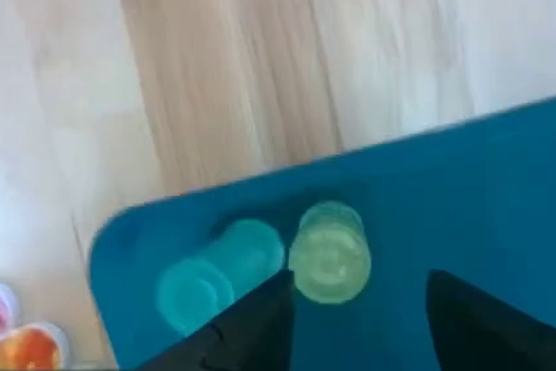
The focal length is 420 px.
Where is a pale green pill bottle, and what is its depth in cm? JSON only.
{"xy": [329, 258], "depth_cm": 11.3}
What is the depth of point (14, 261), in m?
0.187
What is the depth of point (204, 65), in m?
0.172
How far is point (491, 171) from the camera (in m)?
0.170
